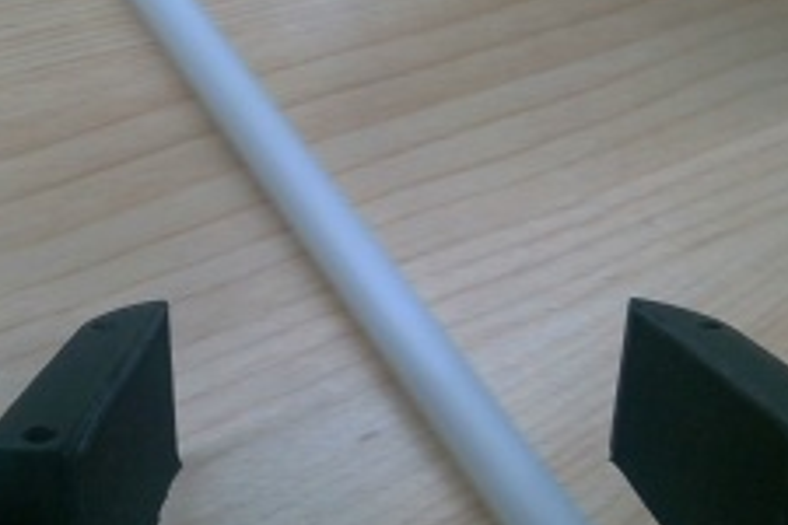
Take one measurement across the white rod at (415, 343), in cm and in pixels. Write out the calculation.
Real size ≈ 1.3 cm
Opposite edges: (386, 365), (440, 326)
Size in pixels = √((440 − 386)² + (365 − 326)²) = 67 px
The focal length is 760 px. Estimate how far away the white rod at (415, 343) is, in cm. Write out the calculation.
Distance from the camera = focal length × real size ÷ size in pixels = 760 × 1.3 ÷ 67 = 14.7 cm
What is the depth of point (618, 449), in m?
0.114
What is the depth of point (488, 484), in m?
0.137
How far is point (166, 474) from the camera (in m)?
0.104
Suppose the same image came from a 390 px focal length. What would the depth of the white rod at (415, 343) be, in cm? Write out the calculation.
Distance from the camera = focal length × real size ÷ size in pixels = 390 × 1.3 ÷ 67 = 7.6 cm
